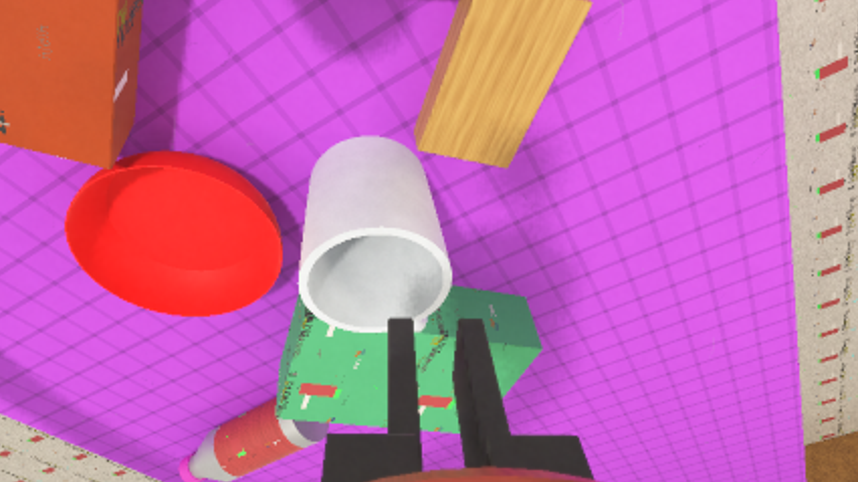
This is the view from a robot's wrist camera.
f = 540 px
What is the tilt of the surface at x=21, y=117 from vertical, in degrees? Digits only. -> 90
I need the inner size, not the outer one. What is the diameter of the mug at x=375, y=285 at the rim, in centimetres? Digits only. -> 7.5
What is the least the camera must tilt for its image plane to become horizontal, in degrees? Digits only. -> 43
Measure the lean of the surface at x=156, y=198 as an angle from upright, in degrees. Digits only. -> 90
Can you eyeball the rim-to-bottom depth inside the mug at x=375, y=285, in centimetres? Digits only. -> 8.6
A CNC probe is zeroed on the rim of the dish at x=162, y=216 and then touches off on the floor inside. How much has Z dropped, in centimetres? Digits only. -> 3.3
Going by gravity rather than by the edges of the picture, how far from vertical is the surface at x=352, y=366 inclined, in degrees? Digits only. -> 90
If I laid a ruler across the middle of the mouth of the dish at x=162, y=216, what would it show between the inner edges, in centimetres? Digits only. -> 12.7
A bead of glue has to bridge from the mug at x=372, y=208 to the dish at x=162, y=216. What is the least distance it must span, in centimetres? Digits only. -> 1.9
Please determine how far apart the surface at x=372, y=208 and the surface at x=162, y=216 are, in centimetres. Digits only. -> 16.7
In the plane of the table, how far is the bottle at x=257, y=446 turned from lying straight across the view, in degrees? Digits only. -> 34
